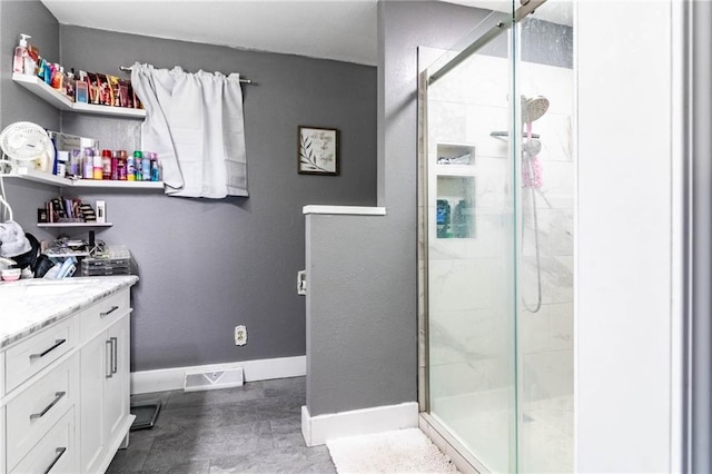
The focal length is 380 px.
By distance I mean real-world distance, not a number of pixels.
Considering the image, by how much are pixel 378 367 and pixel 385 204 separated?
2.88 ft

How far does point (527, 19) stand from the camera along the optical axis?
1.46 m

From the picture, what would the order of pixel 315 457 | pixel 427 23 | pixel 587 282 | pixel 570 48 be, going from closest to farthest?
pixel 587 282
pixel 570 48
pixel 315 457
pixel 427 23

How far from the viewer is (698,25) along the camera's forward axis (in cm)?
40

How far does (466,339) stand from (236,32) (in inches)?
93.4

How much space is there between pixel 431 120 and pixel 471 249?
740mm

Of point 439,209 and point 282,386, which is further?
point 282,386

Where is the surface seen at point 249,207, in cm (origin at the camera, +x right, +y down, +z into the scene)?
(-77, -21, 277)

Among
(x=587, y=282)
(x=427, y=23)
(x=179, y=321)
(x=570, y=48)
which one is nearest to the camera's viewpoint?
(x=587, y=282)

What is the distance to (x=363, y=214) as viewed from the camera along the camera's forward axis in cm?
200

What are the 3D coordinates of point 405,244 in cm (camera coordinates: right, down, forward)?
(27, 4, 208)

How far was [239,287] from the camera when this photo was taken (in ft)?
9.02

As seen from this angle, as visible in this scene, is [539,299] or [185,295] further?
[185,295]

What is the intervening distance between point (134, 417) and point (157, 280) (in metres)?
0.91

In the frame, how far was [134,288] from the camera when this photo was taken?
2.55m

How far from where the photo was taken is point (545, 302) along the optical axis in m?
1.44

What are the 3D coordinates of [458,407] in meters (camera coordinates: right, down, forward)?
(0.49, 0.81, 1.81)

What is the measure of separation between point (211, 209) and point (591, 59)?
255 centimetres

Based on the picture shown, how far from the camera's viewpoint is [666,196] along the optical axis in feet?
1.38

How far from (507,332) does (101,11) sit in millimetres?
2858

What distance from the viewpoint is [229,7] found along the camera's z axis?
224cm

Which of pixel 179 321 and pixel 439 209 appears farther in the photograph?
pixel 179 321

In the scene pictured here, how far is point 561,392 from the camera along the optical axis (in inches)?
54.0
